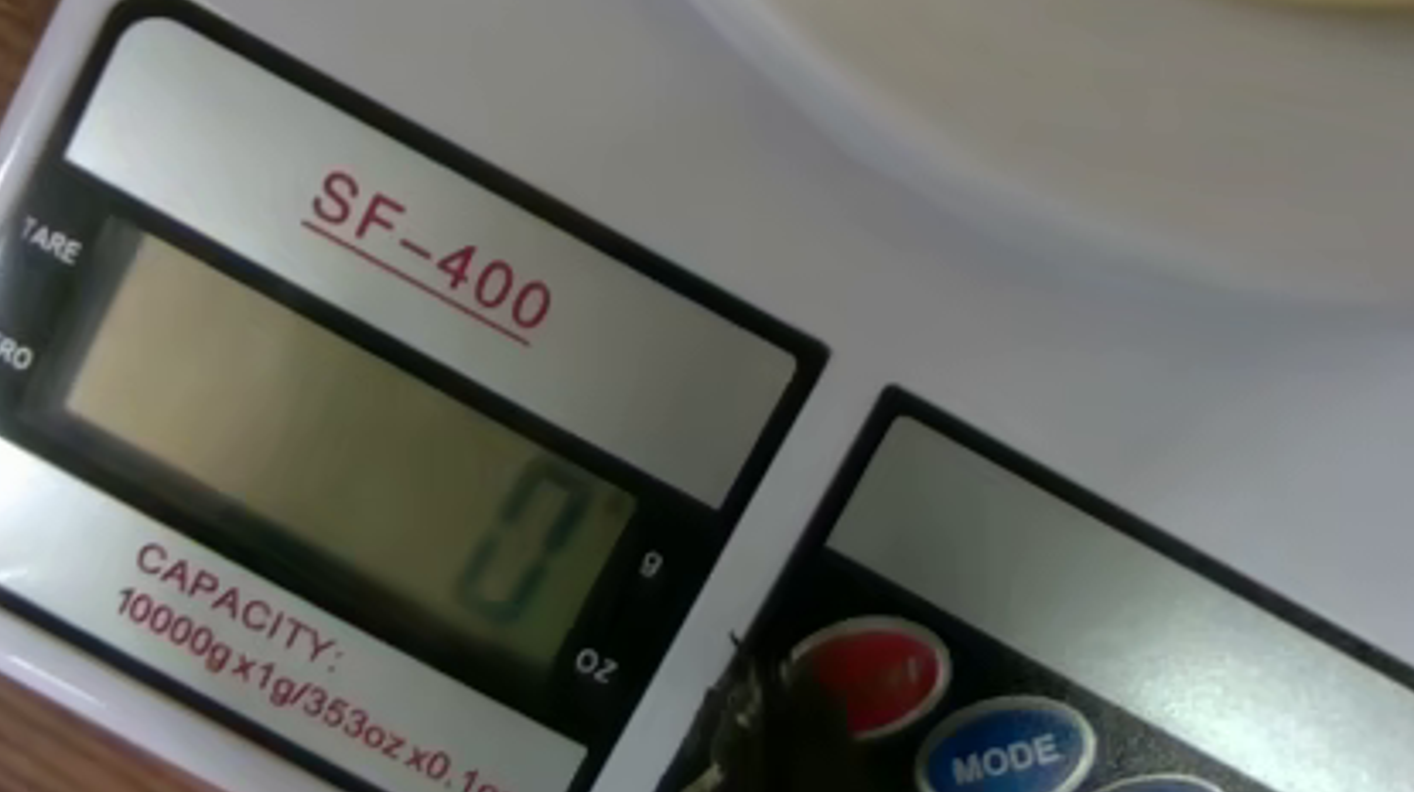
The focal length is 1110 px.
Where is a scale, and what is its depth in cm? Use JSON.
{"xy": [462, 380], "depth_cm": 9.6}
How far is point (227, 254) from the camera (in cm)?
9.6
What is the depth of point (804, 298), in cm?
9.5
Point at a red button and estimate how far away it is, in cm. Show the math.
Pixel: (879, 663)
Edge pixels: (842, 622), (920, 717)
Span in the image = √((920 − 842)² + (717 − 622)²) = 123 px
True span ≈ 1.1 cm
Depth = focal length × true span ÷ span in the image = 1110 × 1.1 ÷ 123 = 9.9 cm
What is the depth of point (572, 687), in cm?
9.8
